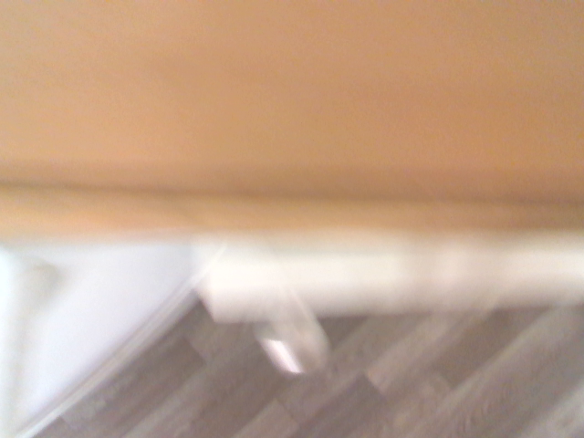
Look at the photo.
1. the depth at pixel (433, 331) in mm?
947 mm
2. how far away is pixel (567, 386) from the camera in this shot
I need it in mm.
941 mm
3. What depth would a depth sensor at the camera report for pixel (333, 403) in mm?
957 mm
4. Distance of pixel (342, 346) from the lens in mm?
954 mm
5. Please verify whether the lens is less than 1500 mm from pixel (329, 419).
Yes
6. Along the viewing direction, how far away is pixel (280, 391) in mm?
960 mm
